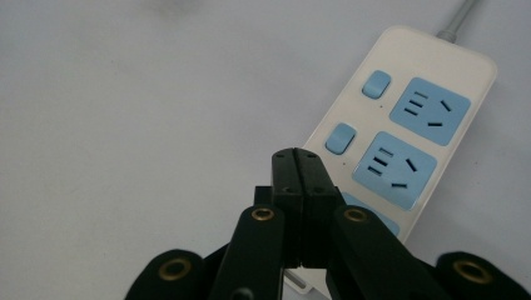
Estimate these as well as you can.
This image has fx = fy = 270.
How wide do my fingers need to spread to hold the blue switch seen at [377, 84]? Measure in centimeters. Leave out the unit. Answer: 1
